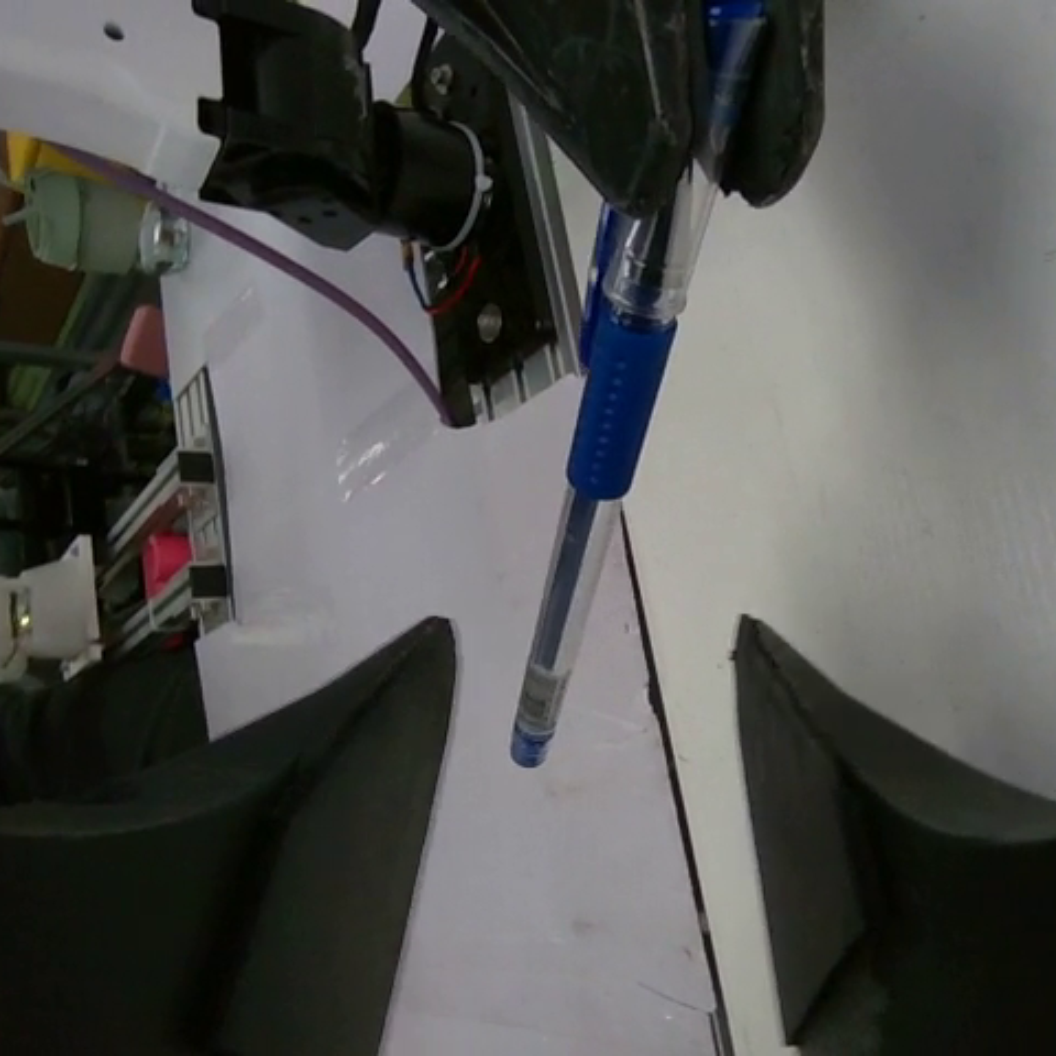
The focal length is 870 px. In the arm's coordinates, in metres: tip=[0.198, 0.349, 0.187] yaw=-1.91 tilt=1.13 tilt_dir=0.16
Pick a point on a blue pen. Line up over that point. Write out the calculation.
Blue pen: at (643, 258)
Where the gripper would land: (1004, 607)
Offset right in the picture ≈ 0.044 m (measured in the arm's xy plane; from this camera angle, the point appears left of the landing spot)
Offset up in the picture ≈ 0.046 m
Picture right, in the arm's axes = (cos(yaw), sin(yaw)) = (cos(-1.91), sin(-1.91)) = (-0.333, -0.943)
Picture up, in the arm's axes = (-sin(yaw), cos(yaw)) = (0.943, -0.333)
Move = offset right × picture right + offset up × picture up = 0.044 × (-0.333, -0.943) + 0.046 × (0.943, -0.333) = (0.029, -0.057) m
Target = tip + move = (0.198, 0.349) + (0.029, -0.057) = (0.227, 0.292) m
Distance to move = √(0.029² + (-0.057)²) = 0.064 m
Lined up already (within 0.02 m)? 0.064 ≥ 0.02, so no
